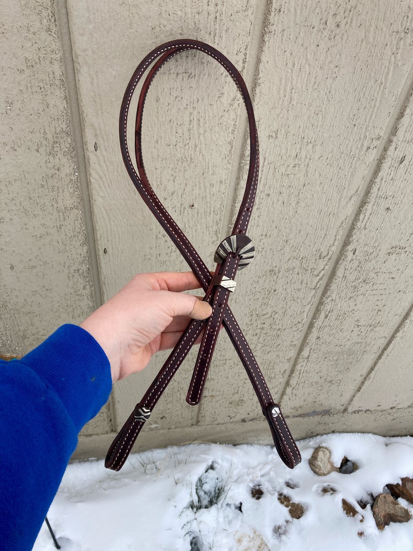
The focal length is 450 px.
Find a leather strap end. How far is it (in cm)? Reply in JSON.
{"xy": [282, 436], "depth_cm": 48.7}
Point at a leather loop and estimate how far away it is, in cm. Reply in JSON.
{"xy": [200, 270], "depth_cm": 45.7}
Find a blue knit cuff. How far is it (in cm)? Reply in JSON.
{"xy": [74, 370], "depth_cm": 39.6}
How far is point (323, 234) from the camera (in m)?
0.59
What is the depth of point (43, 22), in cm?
41.3
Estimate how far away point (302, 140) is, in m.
0.51
